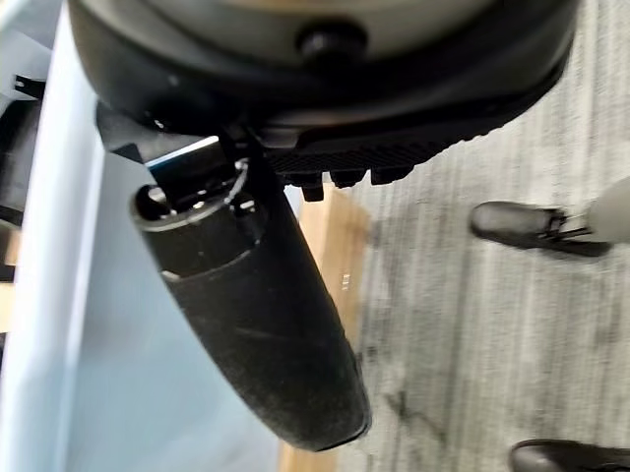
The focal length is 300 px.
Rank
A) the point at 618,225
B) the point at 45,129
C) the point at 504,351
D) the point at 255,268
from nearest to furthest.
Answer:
the point at 255,268, the point at 45,129, the point at 618,225, the point at 504,351

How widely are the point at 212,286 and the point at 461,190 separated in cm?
56.1

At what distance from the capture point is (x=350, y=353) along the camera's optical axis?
0.090m

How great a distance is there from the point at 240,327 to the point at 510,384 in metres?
0.560

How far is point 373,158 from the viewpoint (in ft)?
0.225

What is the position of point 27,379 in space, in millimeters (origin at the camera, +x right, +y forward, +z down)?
(-142, 145, 66)

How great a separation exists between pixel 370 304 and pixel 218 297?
52.7 centimetres

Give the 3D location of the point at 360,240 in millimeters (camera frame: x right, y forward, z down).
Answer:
(94, 581, -10)

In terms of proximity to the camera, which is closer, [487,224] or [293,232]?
[293,232]

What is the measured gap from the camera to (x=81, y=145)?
0.162 metres

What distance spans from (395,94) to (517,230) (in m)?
0.533

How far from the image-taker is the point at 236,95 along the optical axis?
51 mm

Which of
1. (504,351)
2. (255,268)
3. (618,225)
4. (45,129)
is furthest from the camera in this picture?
(504,351)

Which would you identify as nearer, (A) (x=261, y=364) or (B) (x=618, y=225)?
(A) (x=261, y=364)

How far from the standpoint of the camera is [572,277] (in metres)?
0.456

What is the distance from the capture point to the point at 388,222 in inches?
22.60

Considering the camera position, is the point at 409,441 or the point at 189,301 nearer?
the point at 189,301

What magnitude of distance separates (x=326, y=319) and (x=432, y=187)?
538 millimetres

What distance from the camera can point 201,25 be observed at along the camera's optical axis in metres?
0.042

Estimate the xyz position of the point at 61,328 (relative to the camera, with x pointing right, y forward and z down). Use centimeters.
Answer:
(-13.2, 15.5, 4.4)

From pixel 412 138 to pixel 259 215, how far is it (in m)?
0.036

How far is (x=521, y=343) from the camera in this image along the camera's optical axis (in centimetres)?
47.4

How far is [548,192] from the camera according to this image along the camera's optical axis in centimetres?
47.8
